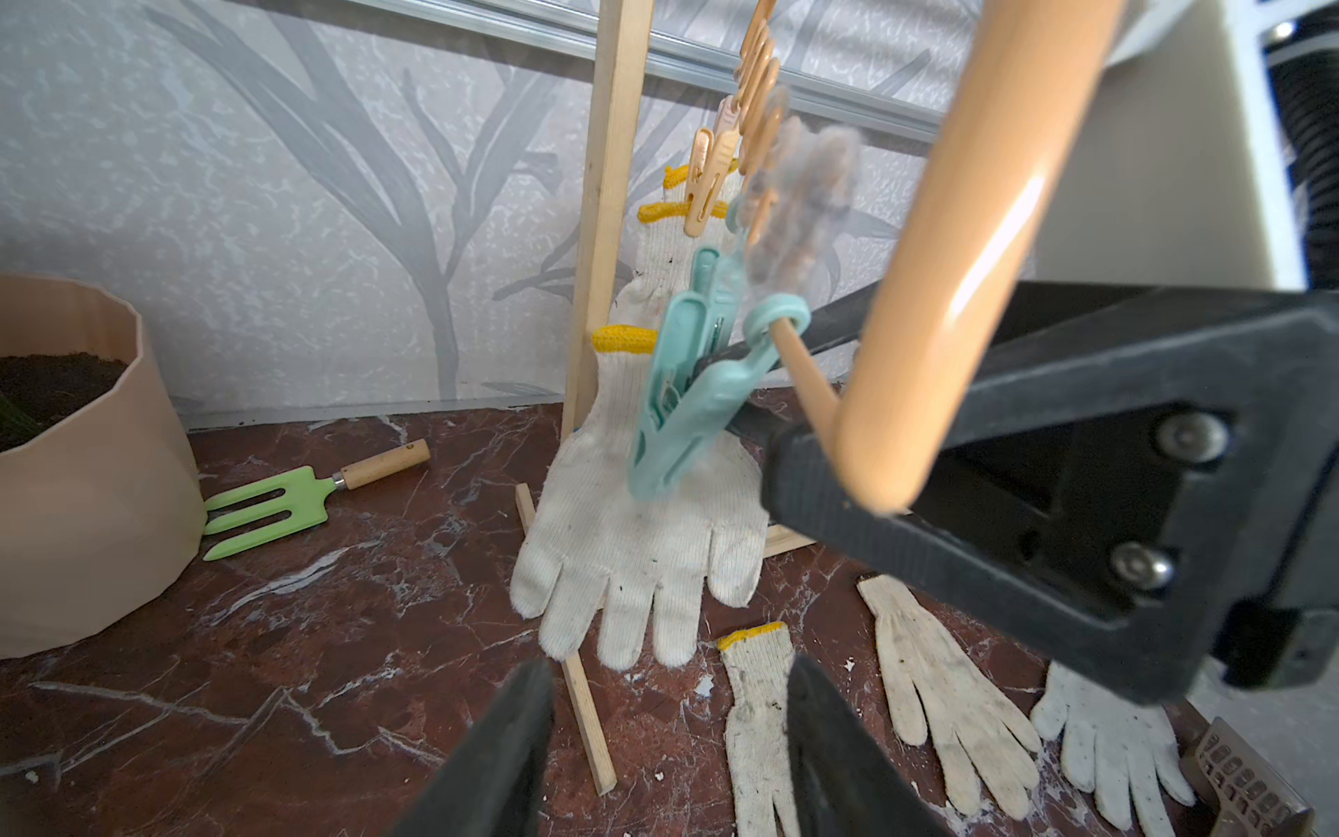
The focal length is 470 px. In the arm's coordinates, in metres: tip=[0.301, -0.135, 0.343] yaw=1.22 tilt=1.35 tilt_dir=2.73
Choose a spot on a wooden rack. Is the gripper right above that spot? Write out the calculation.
Wooden rack: at (611, 144)
Where the gripper would land: (667, 681)
Gap right in the image: about -0.034 m
Gap up in the image: about 0.162 m
Image right, in the arm's axes = (cos(yaw), sin(yaw)) = (cos(1.22), sin(1.22)) = (0.344, 0.939)
Image up, in the arm's axes = (-sin(yaw), cos(yaw)) = (-0.939, 0.344)
Move = gap right * image right + gap up * image up = -0.034 * (0.344, 0.939) + 0.162 * (-0.939, 0.344) = (-0.164, 0.024) m
Target = tip + move = (0.301, -0.135) + (-0.164, 0.024) = (0.137, -0.111) m
Length of the move = sqrt((-0.164)^2 + 0.024^2) = 0.166 m
Lined up (within 0.02 m)? 0.166 >= 0.02, so no
